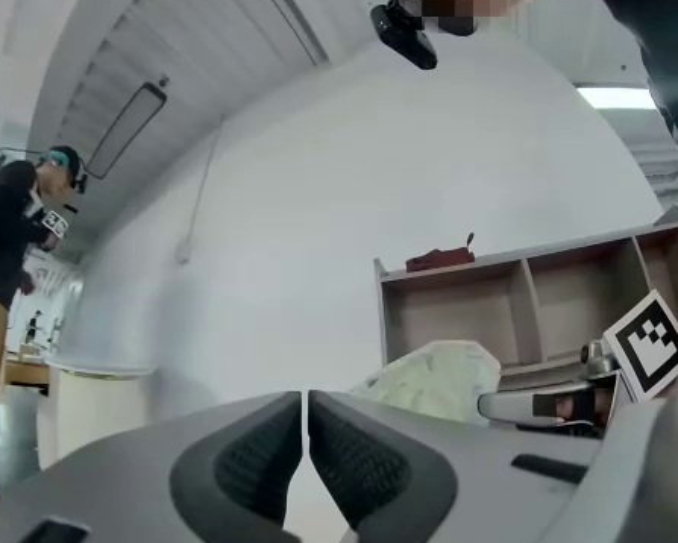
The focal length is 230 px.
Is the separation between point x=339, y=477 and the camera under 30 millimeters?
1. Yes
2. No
2

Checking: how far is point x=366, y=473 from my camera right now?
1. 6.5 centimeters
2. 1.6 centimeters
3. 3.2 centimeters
1

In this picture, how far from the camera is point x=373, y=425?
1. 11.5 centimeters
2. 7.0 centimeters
2

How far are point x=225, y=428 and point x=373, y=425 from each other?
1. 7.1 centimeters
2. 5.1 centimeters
2

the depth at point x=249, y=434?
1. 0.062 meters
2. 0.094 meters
1

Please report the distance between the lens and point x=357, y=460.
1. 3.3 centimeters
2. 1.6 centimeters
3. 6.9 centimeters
3

